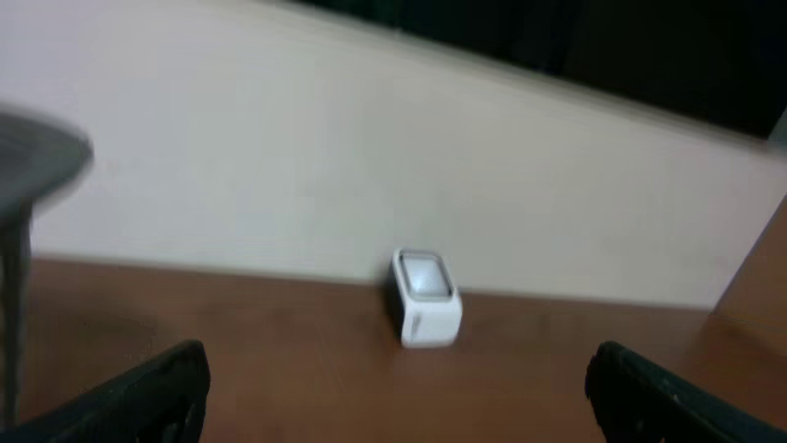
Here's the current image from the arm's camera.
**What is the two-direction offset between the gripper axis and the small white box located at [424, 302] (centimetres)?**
3.7 centimetres right; 25.4 centimetres down

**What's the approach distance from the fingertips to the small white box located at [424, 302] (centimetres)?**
35.7 centimetres

